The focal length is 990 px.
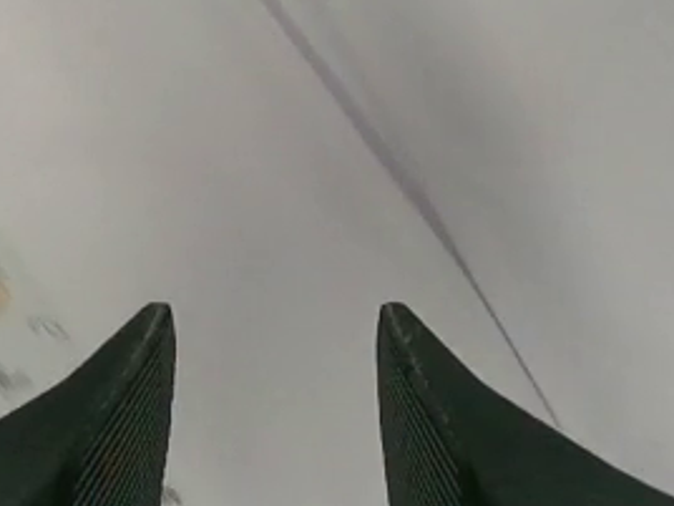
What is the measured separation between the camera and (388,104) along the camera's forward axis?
271 mm

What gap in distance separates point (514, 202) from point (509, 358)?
4.4 centimetres

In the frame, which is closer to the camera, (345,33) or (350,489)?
(345,33)

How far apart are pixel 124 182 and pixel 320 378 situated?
0.079 meters

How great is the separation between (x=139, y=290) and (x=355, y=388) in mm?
68

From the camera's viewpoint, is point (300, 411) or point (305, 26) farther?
point (300, 411)

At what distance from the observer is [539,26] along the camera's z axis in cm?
26.4

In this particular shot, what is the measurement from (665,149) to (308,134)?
9.6 centimetres

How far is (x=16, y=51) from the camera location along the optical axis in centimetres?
27.5

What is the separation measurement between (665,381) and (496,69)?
0.321 ft

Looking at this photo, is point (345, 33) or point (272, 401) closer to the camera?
point (345, 33)

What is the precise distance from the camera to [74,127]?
278mm

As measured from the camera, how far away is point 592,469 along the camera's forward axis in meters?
0.090

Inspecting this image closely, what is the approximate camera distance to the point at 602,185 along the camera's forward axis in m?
0.270

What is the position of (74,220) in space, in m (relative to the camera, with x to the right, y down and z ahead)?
(-0.076, -0.010, 0.283)

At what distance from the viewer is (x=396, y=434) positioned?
130mm

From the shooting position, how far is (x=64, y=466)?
0.086m

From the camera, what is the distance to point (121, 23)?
10.69 inches

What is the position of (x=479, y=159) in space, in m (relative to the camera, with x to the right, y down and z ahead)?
(0.038, -0.026, 0.272)

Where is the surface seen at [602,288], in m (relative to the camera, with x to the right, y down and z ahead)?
(0.072, 0.009, 0.276)

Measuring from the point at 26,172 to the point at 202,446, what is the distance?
0.095 m
